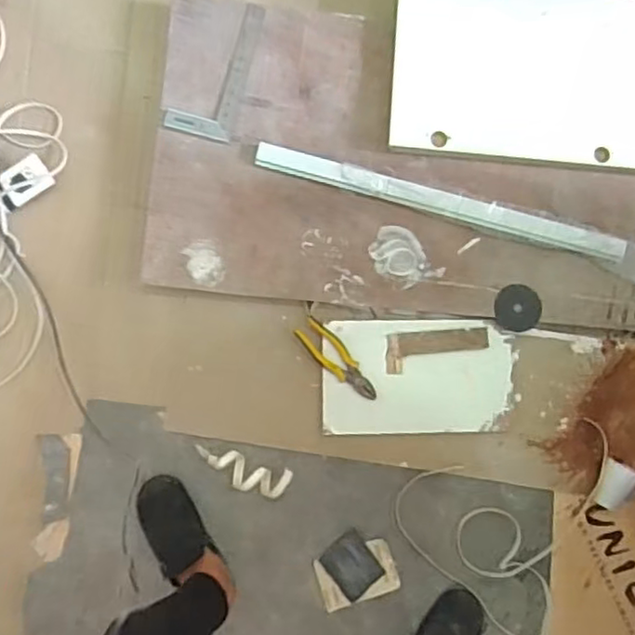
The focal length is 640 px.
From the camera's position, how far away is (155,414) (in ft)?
4.404

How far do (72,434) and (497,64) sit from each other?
1.155m

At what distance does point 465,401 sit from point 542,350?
20.5 centimetres

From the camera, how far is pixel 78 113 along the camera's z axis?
1.319 metres

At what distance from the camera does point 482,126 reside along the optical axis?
1.306 meters

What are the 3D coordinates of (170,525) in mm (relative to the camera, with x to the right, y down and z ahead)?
(-292, 415, 1304)

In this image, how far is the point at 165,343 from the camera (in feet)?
4.374

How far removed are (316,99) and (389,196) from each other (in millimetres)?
250

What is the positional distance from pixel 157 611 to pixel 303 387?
1.777 feet

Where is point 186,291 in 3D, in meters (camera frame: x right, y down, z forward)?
(-0.266, -0.053, 1.315)

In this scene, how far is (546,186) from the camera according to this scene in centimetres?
136.2

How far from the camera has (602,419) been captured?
4.482 ft

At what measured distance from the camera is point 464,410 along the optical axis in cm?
134.0

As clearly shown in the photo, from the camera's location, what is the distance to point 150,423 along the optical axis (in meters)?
1.301

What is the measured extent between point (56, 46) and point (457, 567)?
136.2 cm

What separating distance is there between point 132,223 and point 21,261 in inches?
9.90

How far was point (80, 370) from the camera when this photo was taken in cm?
133.2

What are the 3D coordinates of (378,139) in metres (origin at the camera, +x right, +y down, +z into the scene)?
(0.127, -0.367, 1.320)
